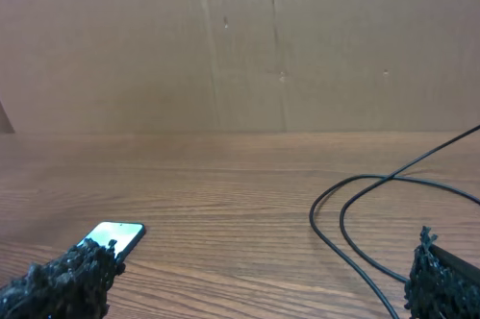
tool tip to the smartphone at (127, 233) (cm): 37.0
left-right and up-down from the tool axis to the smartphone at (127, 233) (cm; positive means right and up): (-18.2, -20.4)
